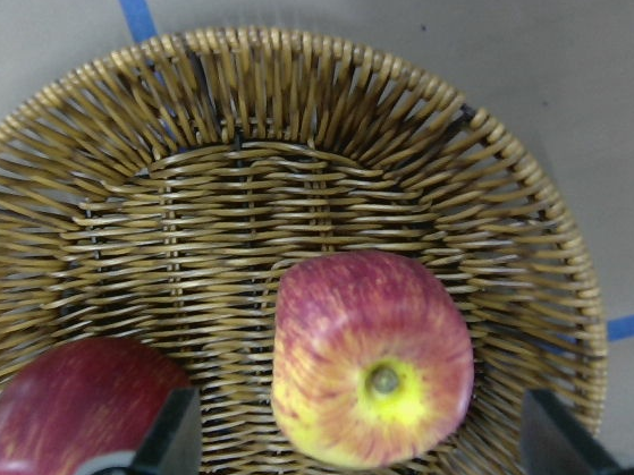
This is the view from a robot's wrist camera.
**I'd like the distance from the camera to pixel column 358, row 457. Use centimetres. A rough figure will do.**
18

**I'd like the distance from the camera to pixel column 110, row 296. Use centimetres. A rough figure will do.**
24

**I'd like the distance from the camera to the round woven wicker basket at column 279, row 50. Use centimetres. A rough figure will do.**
17

